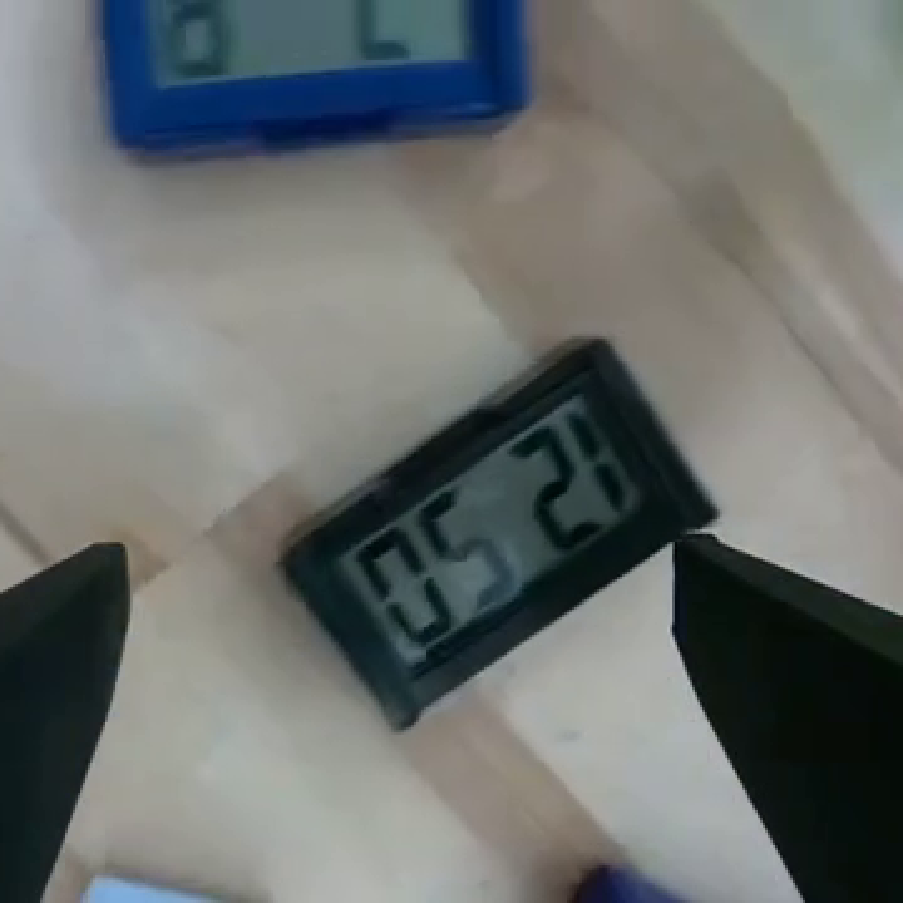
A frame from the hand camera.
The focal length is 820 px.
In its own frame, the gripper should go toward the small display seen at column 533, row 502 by 2 centimeters right and 0 centimeters up.
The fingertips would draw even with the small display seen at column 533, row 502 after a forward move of 2 centimeters.
